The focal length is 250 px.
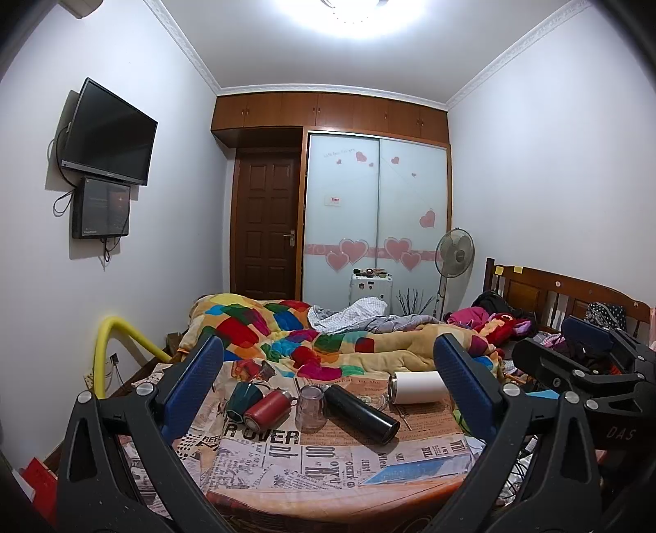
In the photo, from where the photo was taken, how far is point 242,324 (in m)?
1.00

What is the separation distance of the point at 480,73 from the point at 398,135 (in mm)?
1116

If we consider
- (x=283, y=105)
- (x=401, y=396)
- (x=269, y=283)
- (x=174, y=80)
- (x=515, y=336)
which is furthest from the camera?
(x=269, y=283)

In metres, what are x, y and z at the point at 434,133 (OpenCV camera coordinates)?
(1.152, -1.415, 2.296)

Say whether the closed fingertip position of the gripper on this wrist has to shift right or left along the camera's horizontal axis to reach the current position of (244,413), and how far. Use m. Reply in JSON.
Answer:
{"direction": "left", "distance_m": 0.178}

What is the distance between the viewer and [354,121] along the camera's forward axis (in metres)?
2.25

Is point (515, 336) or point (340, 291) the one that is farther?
point (340, 291)

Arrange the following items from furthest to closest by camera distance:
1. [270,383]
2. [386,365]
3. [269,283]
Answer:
[269,283]
[386,365]
[270,383]

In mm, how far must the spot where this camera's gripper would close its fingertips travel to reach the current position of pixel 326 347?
959

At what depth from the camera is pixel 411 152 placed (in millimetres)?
2330

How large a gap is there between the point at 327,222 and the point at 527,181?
5.898 feet

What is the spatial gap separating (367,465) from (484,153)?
7.487 ft

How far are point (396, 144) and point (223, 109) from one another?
1890 millimetres

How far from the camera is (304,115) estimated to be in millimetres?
2222

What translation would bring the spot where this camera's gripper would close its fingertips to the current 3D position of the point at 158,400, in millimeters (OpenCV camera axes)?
(-57, 11, -69)

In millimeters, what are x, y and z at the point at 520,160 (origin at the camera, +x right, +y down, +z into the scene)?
(1340, -727, 1271)

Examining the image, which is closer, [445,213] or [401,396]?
[401,396]

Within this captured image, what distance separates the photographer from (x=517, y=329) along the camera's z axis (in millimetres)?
1007

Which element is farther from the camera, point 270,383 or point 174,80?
point 174,80

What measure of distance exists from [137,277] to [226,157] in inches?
81.12

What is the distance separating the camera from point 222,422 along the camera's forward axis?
1.509 feet

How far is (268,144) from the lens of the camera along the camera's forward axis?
2759mm

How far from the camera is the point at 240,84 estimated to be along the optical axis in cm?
204.2

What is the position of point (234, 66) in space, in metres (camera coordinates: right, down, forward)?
(-0.872, -1.834, 1.671)

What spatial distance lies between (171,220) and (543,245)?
265.7cm

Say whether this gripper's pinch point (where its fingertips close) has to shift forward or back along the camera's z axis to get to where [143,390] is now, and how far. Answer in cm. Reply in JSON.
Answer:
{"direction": "back", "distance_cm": 6.9}

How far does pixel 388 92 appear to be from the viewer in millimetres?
2170
